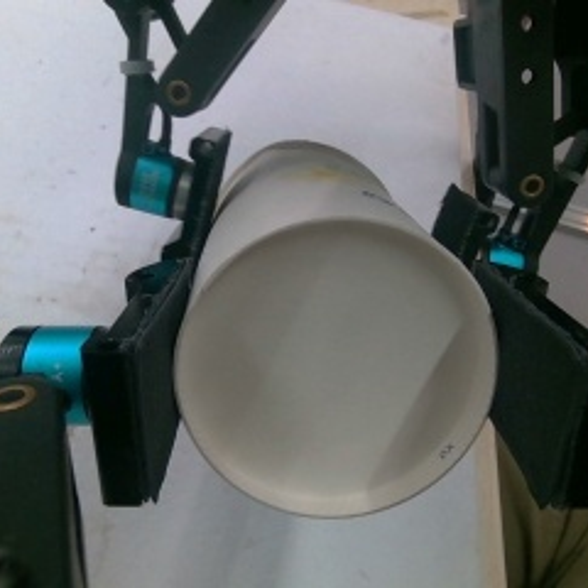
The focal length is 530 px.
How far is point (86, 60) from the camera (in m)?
0.358
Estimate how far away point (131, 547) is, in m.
0.191
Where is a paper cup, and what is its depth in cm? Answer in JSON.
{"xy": [334, 373], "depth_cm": 8.0}
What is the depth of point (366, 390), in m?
0.081
